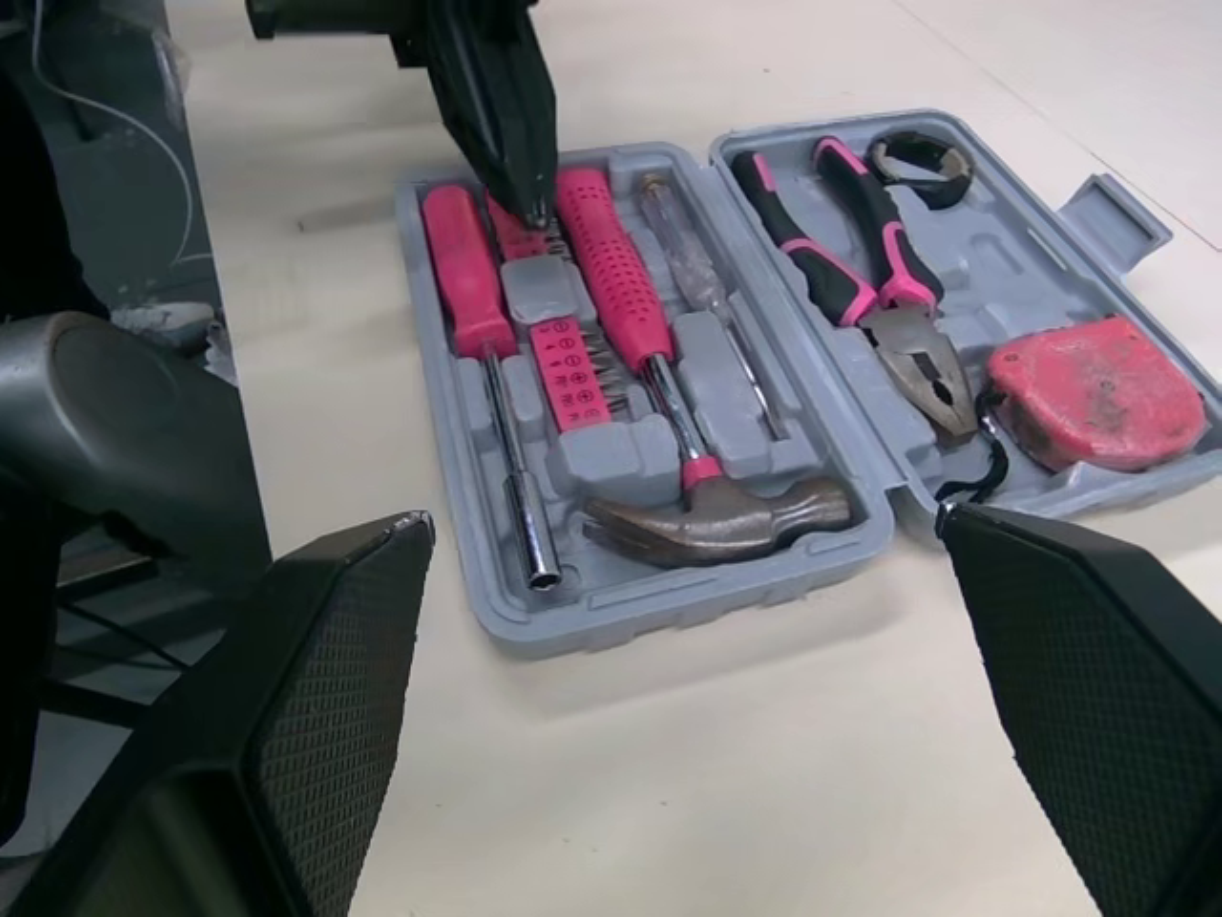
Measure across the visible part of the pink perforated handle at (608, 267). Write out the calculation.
Physical span ~ 2.1 cm
Edge pixels: (585, 277), (638, 256)
Apparent span = sqrt((638 - 585)**2 + (277 - 256)**2) = 57 px
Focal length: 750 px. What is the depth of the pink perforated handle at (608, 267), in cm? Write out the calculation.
Depth = focal length * physical span / apparent span = 750 * 2.1 / 57 = 27.6 cm
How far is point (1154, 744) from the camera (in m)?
0.062
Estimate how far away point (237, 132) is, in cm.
34.0
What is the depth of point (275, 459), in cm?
23.9
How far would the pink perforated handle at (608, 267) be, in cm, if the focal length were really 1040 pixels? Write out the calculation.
Depth = focal length * physical span / apparent span = 1040 * 2.1 / 57 = 38.3 cm
